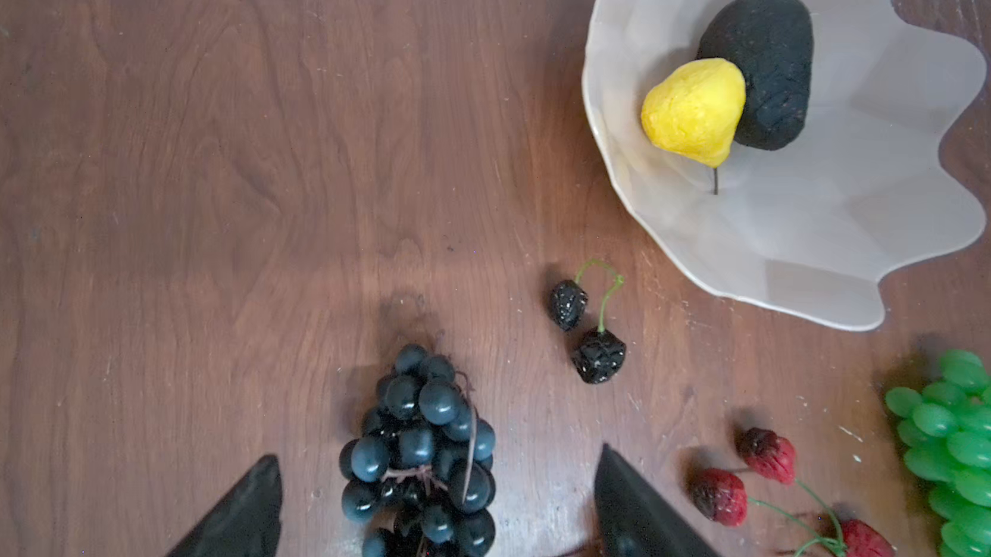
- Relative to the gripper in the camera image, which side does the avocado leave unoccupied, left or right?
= left
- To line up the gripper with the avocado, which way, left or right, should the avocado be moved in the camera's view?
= left
